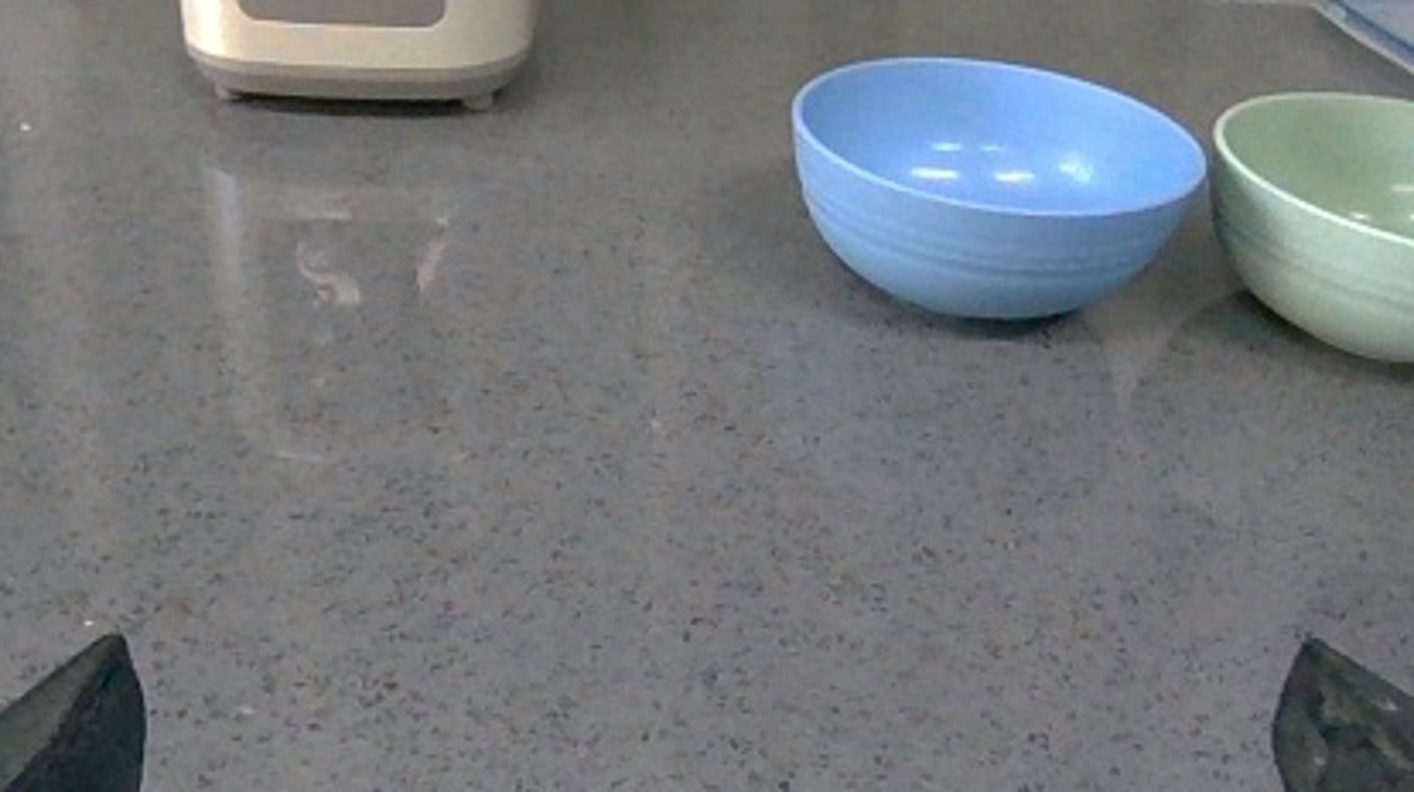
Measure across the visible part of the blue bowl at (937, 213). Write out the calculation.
Real size ≈ 11.4 cm
Edge pixels: (802, 176), (1187, 204)
Size in pixels = √((1187 − 802)² + (204 − 176)²) = 386 px
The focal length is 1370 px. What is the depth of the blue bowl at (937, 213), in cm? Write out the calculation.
Distance from the camera = focal length × real size ÷ size in pixels = 1370 × 11.4 ÷ 386 = 40.5 cm
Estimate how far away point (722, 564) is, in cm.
34.1
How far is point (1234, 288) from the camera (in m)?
0.48
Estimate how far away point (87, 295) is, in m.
0.45
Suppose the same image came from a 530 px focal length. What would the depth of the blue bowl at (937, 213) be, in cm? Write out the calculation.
Distance from the camera = focal length × real size ÷ size in pixels = 530 × 11.4 ÷ 386 = 15.7 cm
